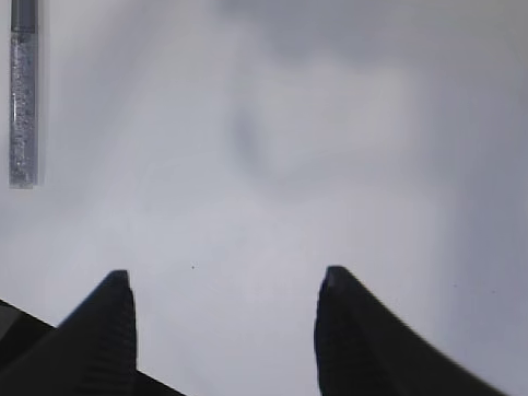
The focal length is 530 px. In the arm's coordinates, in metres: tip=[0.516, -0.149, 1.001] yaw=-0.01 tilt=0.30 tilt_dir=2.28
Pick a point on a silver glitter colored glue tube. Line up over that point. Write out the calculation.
Silver glitter colored glue tube: at (24, 4)
Going straight down, the gripper lands at: (284, 143)
Error right in the image ≈ -0.161 m
Error up in the image ≈ 0.081 m
Image right, in the arm's axes = (cos(yaw), sin(yaw)) = (cos(-0.01), sin(-0.01)) = (1.000, -0.010)
Image up, in the arm's axes = (-sin(yaw), cos(yaw)) = (0.010, 1.000)
Move = error right · image right + error up · image up = -0.161 · (1.000, -0.010) + 0.081 · (0.010, 1.000) = (-0.160, 0.083) m
New position = tip + move = (0.516, -0.149) + (-0.160, 0.083) = (0.356, -0.066) m
Distance to move = √((-0.160)² + 0.083²) = 0.180 m
Lined up before moving (within 0.02 m)? 0.180 ≥ 0.02, so no
